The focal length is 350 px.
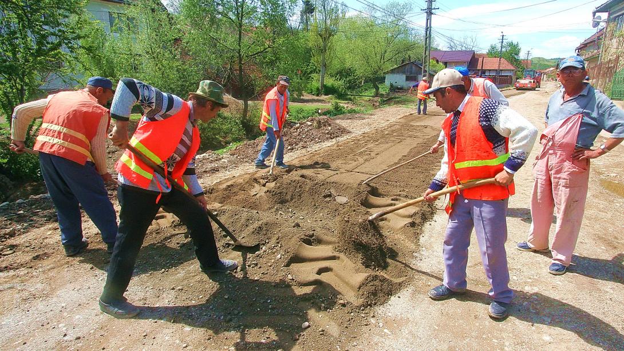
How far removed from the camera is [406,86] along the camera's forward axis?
4272 centimetres

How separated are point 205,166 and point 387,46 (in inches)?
1069

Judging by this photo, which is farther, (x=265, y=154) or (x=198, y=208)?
(x=265, y=154)

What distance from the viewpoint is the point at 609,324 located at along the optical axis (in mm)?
2711

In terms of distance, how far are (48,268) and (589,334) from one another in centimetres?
484

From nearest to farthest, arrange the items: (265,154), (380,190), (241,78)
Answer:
(380,190) → (265,154) → (241,78)

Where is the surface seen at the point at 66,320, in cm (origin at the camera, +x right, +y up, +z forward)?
(-197, -116, 279)

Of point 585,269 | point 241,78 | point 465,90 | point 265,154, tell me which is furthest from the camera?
point 241,78

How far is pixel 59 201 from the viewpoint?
11.8 ft

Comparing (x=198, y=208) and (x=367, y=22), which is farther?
(x=367, y=22)

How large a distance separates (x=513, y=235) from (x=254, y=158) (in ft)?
18.5

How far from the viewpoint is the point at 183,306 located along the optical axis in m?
2.93

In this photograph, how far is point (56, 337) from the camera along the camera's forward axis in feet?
8.59

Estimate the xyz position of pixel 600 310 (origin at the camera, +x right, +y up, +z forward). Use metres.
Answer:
(2.39, -1.12, 2.88)

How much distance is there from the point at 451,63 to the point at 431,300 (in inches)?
2356

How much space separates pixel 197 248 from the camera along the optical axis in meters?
3.20

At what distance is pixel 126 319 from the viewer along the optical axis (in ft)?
9.15

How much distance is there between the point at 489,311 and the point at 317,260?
1.55 metres

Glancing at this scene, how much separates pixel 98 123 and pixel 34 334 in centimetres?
192

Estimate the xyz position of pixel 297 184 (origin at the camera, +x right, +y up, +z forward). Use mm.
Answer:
(-222, -139, 5305)

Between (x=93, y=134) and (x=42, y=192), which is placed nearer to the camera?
(x=93, y=134)

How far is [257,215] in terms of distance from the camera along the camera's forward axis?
4.18 m

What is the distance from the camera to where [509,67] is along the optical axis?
58750 mm
